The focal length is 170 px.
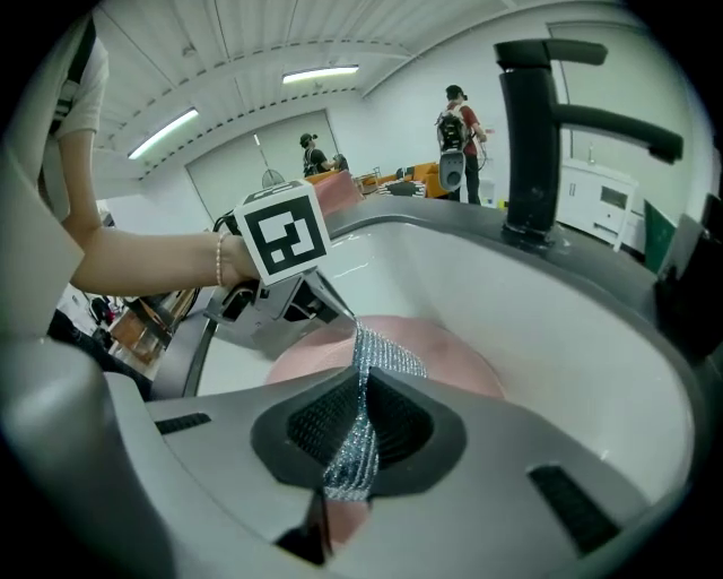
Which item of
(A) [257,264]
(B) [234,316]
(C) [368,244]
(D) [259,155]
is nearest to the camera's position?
(A) [257,264]

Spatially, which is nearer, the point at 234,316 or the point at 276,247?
the point at 276,247

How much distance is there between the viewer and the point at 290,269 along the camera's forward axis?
0.440 ft

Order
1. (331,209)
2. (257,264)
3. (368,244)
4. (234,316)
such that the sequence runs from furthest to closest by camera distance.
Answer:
(331,209) > (368,244) > (234,316) > (257,264)

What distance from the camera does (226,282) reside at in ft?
0.507

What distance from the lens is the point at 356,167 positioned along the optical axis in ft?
12.164

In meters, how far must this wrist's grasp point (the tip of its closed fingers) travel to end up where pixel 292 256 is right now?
0.095

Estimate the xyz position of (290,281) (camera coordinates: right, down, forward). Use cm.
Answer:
(-6.3, -0.5, 14.4)

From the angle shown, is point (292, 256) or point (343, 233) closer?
point (292, 256)

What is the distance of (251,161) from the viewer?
2885mm

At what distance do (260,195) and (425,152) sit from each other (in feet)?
11.995

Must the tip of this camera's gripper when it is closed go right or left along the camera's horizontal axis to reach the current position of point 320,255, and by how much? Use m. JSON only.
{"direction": "left", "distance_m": 0.029}

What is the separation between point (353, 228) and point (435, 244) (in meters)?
0.144

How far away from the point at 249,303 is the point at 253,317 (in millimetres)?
18

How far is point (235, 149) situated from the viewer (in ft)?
8.526

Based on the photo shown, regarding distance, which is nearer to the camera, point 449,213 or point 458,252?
point 458,252

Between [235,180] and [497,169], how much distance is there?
4924mm

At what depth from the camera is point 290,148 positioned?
3072 mm

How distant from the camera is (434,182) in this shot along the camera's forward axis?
233.4 cm

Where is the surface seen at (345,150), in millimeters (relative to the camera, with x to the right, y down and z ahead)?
(-424, -3212, 3419)

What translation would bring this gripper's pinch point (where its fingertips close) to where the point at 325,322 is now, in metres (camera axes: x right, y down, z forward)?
(-0.037, -0.010, 0.091)

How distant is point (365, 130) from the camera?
10.570 ft

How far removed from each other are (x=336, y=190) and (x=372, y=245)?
3.349ft

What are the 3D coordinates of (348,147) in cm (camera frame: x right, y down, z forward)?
(-34.4, -329.0, 338.8)

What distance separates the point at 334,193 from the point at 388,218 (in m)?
1.009

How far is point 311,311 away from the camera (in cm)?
18.8
